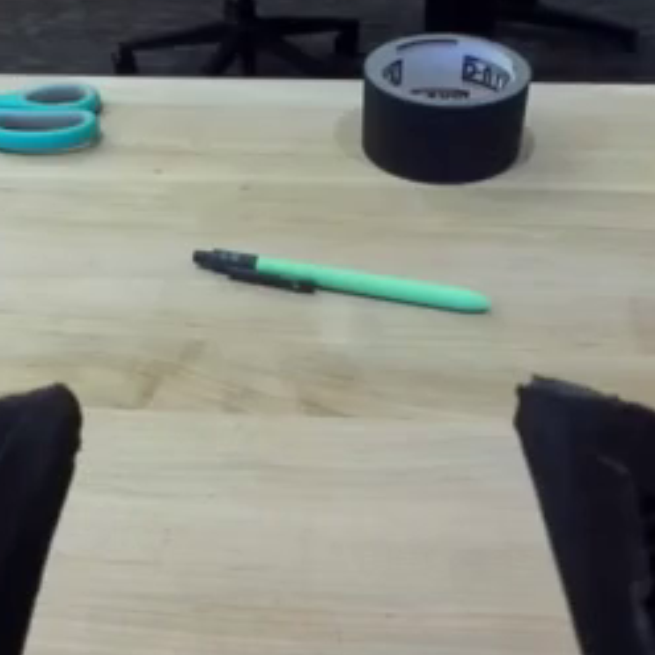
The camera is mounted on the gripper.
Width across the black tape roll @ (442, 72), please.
8.7 centimetres or so.
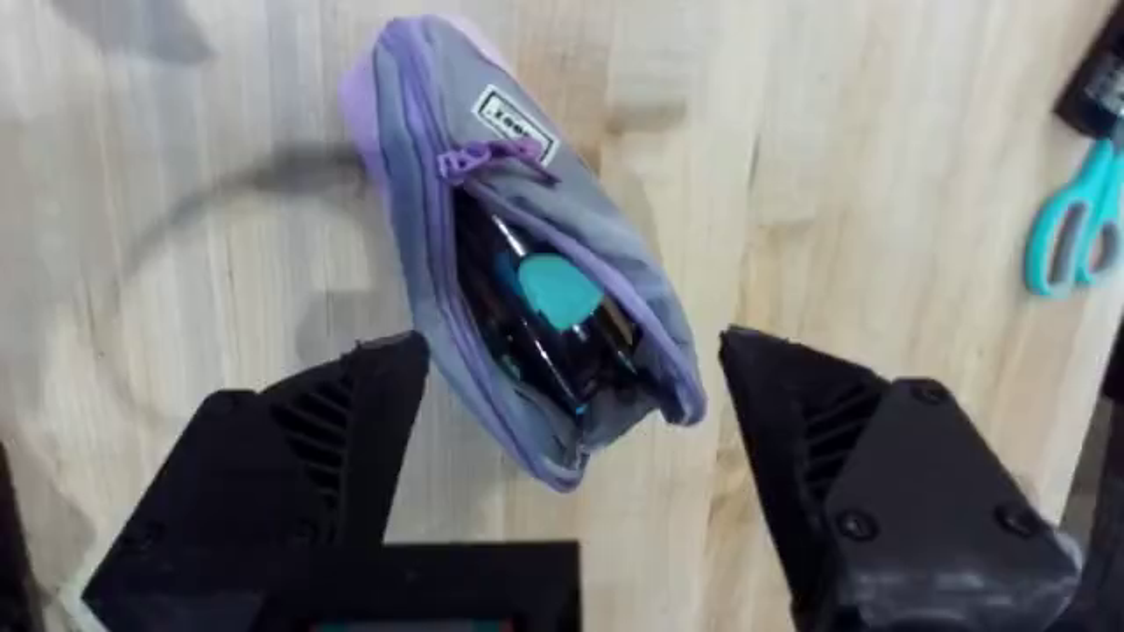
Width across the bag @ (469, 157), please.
9.4 centimetres or so.
